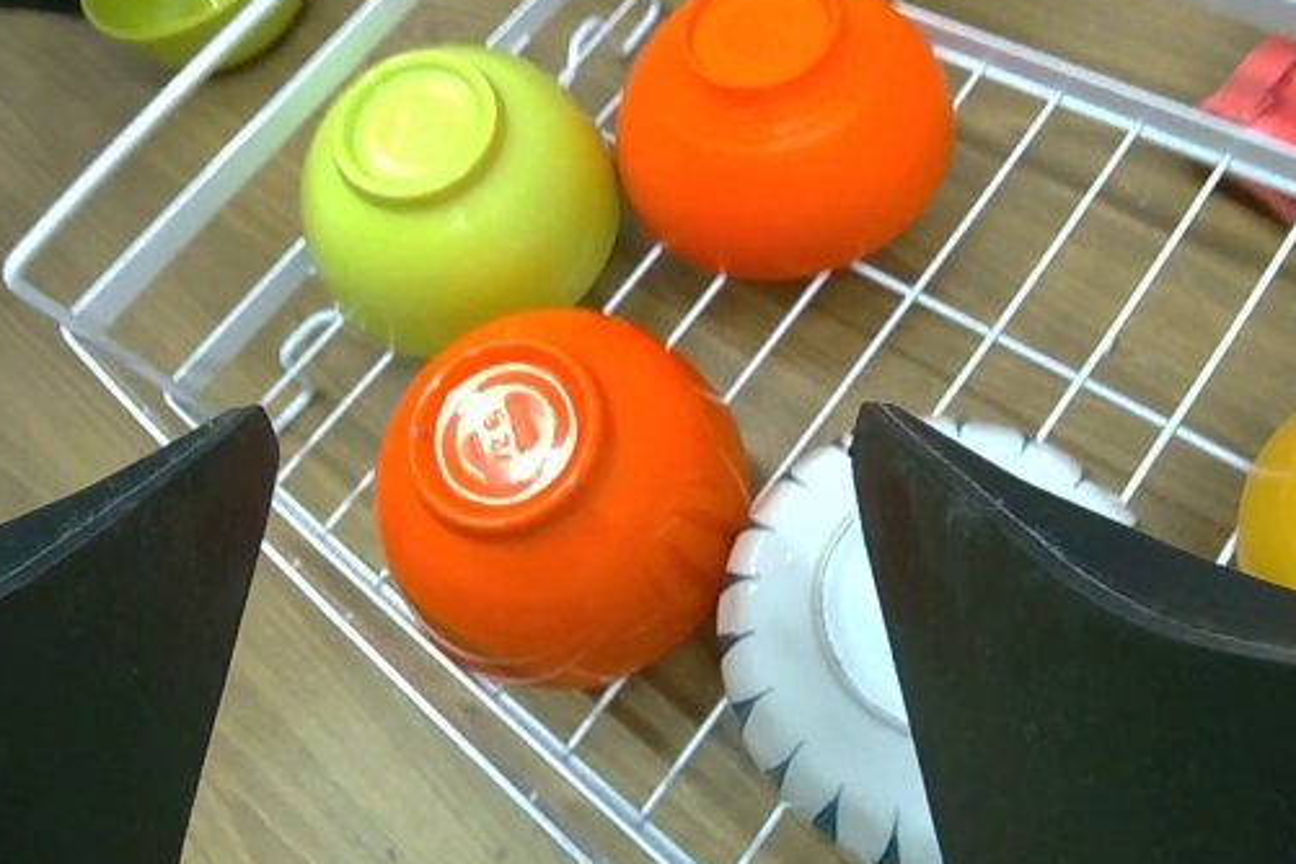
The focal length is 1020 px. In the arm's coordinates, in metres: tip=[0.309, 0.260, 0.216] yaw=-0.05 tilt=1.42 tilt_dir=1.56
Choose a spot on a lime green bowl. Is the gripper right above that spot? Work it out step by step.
Lime green bowl: at (456, 190)
Where the gripper would land: (702, 625)
Gap right in the picture ≈ -0.060 m
Gap up in the picture ≈ 0.123 m
Picture right, in the arm's axes = (cos(yaw), sin(yaw)) = (cos(-0.05), sin(-0.05)) = (0.999, -0.050)
Picture up, in the arm's axes = (-sin(yaw), cos(yaw)) = (0.050, 0.999)
Move = gap right · picture right + gap up · picture up = -0.060 · (0.999, -0.050) + 0.123 · (0.050, 0.999) = (-0.054, 0.126) m
New position = tip + move = (0.309, 0.260) + (-0.054, 0.126) = (0.255, 0.386) m
Distance to move = √((-0.054)² + 0.126²) = 0.137 m
Lined up (within 0.02 m)? 0.137 ≥ 0.02, so no
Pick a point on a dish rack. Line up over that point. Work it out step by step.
Dish rack: at (1002, 311)
Where the gripper would land: (702, 625)
Gap right in the picture ≈ 0.098 m
Gap up in the picture ≈ 0.114 m
Picture right, in the arm's axes = (cos(yaw), sin(yaw)) = (cos(-0.05), sin(-0.05)) = (0.999, -0.050)
Picture up, in the arm's axes = (-sin(yaw), cos(yaw)) = (0.050, 0.999)
Move = gap right · picture right + gap up · picture up = 0.098 · (0.999, -0.050) + 0.114 · (0.050, 0.999) = (0.104, 0.109) m
New position = tip + move = (0.309, 0.260) + (0.104, 0.109) = (0.413, 0.369) m
Distance to move = √(0.104² + 0.109²) = 0.151 m
Lined up before moving (within 0.02 m)? 0.151 ≥ 0.02, so no
